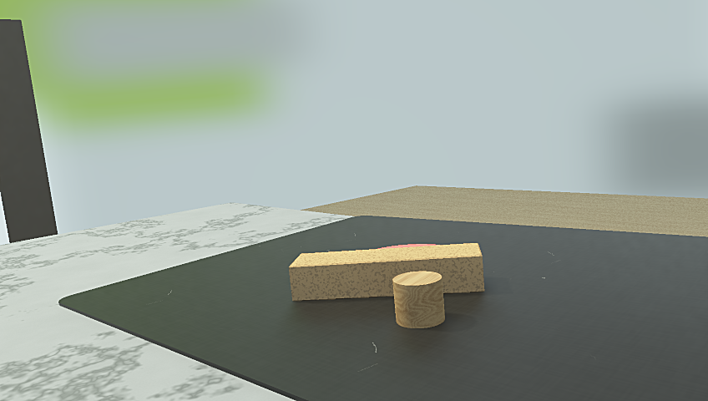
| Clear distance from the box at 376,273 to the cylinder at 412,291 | 3 cm |
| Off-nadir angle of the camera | 82° |
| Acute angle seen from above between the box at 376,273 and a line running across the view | 8° |
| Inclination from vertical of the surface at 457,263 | 0° |
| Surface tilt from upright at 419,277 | 90° |
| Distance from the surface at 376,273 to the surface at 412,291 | 6 cm |
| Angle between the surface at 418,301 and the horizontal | 90° |
